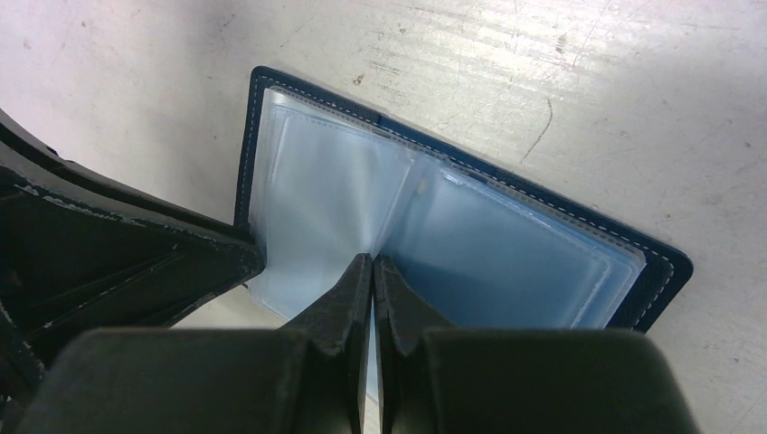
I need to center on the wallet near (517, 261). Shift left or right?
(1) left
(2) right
2
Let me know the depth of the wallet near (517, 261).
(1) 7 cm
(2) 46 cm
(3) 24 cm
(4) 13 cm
4
